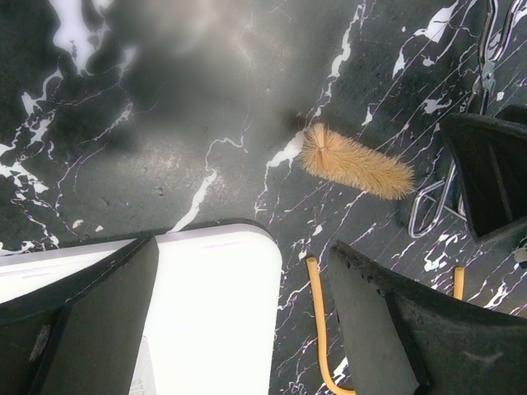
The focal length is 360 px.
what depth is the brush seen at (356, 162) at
around 207 mm
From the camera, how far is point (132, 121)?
around 175 mm
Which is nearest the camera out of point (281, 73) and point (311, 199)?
point (281, 73)
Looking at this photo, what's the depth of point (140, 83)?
around 168 mm
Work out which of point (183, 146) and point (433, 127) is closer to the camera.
point (183, 146)
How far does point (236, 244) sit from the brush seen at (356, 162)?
around 87 mm
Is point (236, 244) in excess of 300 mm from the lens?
no
